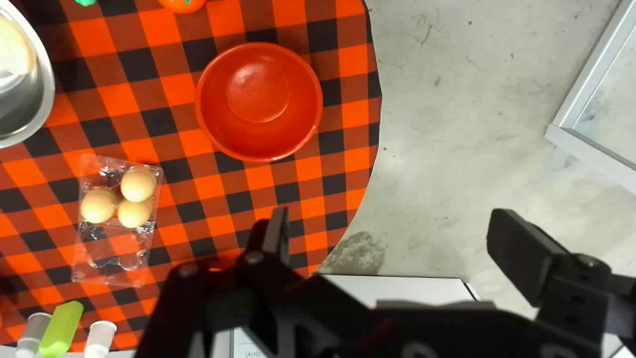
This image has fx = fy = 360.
In this image, the depth of the surface at (x=324, y=333) is roughly 8.3 centimetres.
The surface at (x=430, y=263) and the surface at (x=501, y=81) sit about 85.8 centimetres from each other.
In this photo, of the surface at (x=45, y=320) and the surface at (x=293, y=116), the more distant one is the surface at (x=45, y=320).
